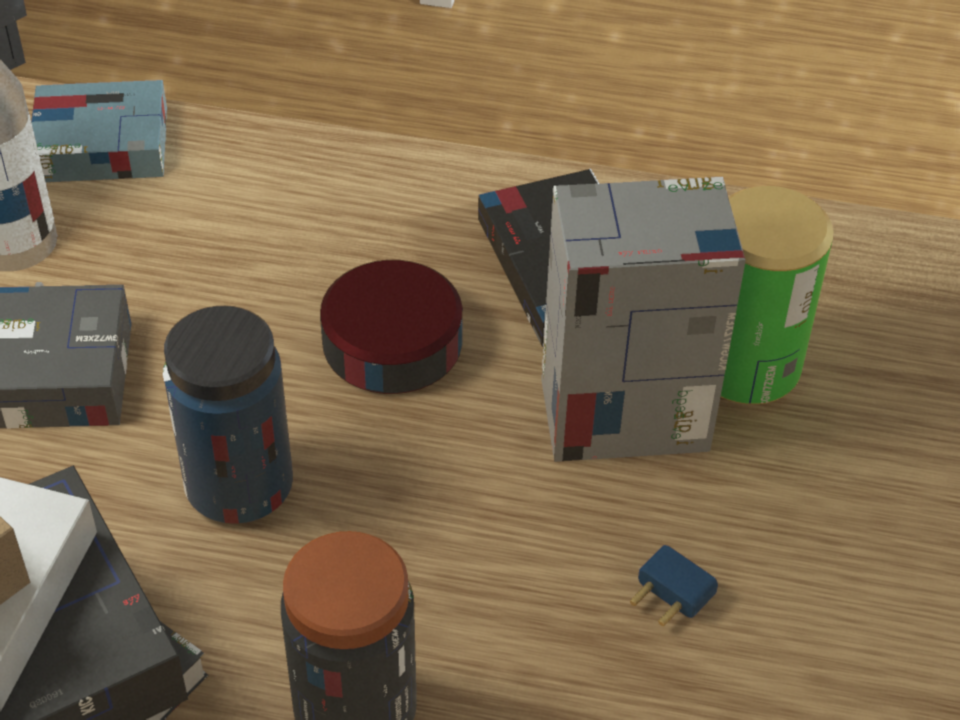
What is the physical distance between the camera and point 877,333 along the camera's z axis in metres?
1.071

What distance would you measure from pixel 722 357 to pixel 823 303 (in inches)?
6.63

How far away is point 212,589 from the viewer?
37.01 inches

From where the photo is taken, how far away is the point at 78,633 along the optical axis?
813 millimetres

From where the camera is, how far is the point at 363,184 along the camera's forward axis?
3.780 ft

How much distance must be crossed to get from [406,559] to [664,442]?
0.164 m

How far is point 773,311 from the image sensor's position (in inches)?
38.02

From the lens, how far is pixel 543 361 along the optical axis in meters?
1.024

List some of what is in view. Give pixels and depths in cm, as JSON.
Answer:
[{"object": "jar", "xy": [349, 630], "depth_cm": 78.7}, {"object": "box", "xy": [100, 130], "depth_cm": 114.5}]

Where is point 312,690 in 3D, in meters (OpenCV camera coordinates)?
(-0.080, 0.157, 0.827)

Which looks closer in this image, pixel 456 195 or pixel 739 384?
pixel 739 384

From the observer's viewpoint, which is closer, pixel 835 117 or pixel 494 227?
pixel 494 227

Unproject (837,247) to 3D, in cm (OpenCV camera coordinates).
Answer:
(23.0, -7.2, 112.0)

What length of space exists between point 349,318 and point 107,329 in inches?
5.55

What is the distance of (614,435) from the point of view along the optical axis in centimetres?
98.7

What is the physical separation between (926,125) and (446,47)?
691 millimetres

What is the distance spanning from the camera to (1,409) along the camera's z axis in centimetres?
99.7
